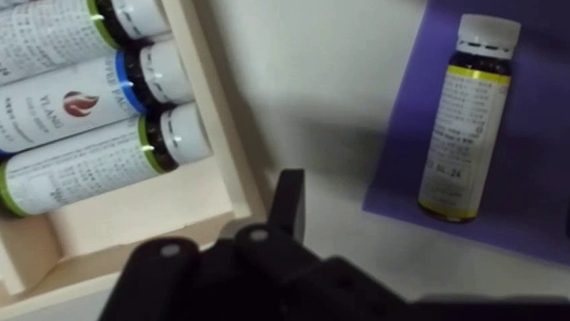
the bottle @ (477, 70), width 2.3 centimetres.
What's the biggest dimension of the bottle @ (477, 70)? 7.8 centimetres.
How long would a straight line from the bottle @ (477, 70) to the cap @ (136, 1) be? 12.0 centimetres.
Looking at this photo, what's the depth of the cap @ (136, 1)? 16.6 centimetres.
